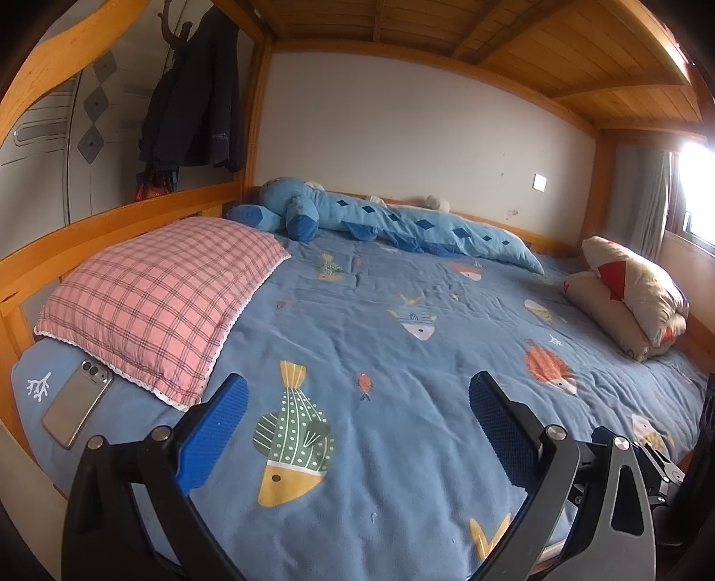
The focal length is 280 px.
Query: How do the surface at column 335, row 438 and the surface at column 288, row 198 compare, which is closer to the camera? Reply in plain English.
Result: In this photo, of the surface at column 335, row 438 and the surface at column 288, row 198, the one closer to the camera is the surface at column 335, row 438.
Query: For the surface at column 280, row 80 and the surface at column 425, row 284, how much farther from the camera is the first? A rough figure will do. Reply in plain English.
Result: Along the depth axis, the surface at column 280, row 80 lies beyond the surface at column 425, row 284 by 15 cm.
Query: Which is further off, the surface at column 194, row 293 or the surface at column 422, row 235? Reply in plain English.
Result: Ranking the surface at column 194, row 293 and the surface at column 422, row 235 by depth, the farther comes out as the surface at column 422, row 235.
Query: Report the depth value at the surface at column 195, row 210. A rough figure will do. Reply in plain English.
Result: The surface at column 195, row 210 sits 82 cm from the camera.
Query: How long would a straight line from the surface at column 288, row 198 to the surface at column 335, row 438 be? A rough figure will do. Reply in plain English.
Result: The surface at column 288, row 198 and the surface at column 335, row 438 are 97 cm apart.
